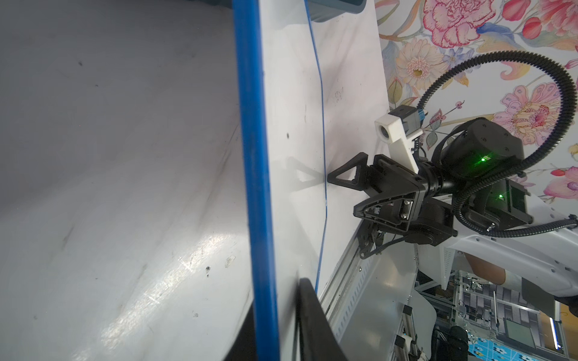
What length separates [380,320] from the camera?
22.68 inches

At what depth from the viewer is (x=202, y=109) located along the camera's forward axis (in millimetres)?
189

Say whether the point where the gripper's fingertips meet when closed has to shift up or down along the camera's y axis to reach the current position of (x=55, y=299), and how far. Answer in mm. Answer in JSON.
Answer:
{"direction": "down", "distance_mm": 22}

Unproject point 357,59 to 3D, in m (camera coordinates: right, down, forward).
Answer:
(0.150, -0.233, 0.430)

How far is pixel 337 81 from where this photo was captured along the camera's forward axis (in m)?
0.369

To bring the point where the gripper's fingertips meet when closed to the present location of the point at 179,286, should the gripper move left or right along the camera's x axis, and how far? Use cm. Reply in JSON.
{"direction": "left", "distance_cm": 9.5}

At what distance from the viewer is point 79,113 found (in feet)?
0.428

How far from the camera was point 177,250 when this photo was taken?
177mm

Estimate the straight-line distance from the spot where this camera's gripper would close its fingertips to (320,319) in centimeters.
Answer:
2.9

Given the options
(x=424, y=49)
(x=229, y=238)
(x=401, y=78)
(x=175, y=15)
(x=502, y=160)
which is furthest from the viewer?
(x=401, y=78)

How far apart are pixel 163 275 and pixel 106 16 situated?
0.185m

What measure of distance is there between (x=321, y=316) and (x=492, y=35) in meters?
0.697

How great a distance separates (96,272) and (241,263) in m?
0.123

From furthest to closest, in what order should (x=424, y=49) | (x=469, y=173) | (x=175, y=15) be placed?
(x=424, y=49)
(x=469, y=173)
(x=175, y=15)

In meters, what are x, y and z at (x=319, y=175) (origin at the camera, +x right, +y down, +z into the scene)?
(0.055, -0.001, 0.333)

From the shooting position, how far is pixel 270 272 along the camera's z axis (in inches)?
1.95

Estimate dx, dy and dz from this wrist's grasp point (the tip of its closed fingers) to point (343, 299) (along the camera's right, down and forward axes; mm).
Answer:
(115, 180, 309)

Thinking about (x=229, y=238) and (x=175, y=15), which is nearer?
(x=175, y=15)

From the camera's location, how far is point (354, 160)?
34.4 cm

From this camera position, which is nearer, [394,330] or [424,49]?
[424,49]

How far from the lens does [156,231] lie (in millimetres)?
165

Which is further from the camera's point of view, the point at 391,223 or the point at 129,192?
the point at 391,223

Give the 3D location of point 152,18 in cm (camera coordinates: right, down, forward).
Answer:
(-10.5, -11.5, 15.7)

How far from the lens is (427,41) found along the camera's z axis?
20.92 inches

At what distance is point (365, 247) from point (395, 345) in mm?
500

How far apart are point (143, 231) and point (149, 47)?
0.134 meters

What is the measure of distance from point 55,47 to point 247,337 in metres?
0.186
